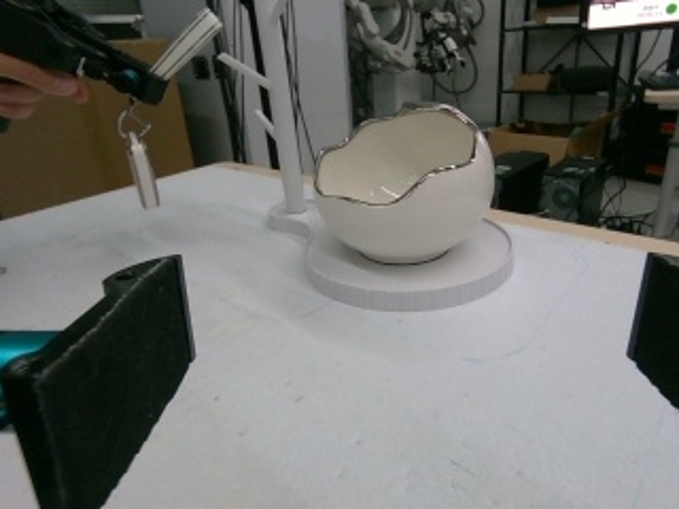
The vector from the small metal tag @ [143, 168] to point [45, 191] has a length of one hundred ninety-three centimetres.
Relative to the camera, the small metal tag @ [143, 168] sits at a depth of forty centimetres.
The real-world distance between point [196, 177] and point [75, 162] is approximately one hundred fifty-three centimetres.
